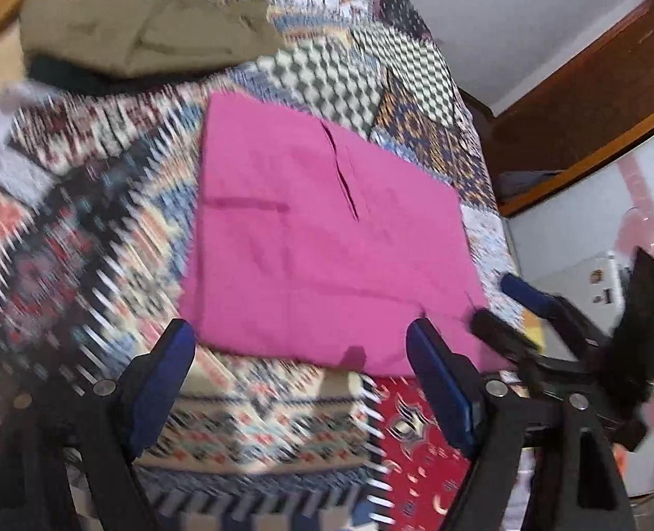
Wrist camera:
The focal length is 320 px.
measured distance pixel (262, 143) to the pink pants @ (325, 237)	83 mm
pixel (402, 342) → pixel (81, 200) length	235 mm
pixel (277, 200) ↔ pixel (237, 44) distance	256 mm
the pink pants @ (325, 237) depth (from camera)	198 mm
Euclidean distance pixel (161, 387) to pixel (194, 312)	67 mm
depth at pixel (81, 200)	169 mm
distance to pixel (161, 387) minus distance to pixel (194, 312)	-64 mm
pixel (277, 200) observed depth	191 mm
